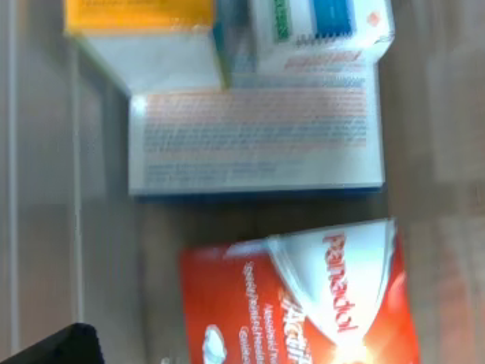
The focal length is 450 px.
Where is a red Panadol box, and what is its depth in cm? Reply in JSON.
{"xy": [298, 319], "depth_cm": 16.3}
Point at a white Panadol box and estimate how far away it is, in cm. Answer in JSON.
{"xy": [323, 25], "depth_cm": 15.7}
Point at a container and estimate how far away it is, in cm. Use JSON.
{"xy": [86, 244], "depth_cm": 19.2}
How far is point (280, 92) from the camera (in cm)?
17.7
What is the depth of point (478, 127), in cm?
22.3
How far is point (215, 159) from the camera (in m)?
0.171
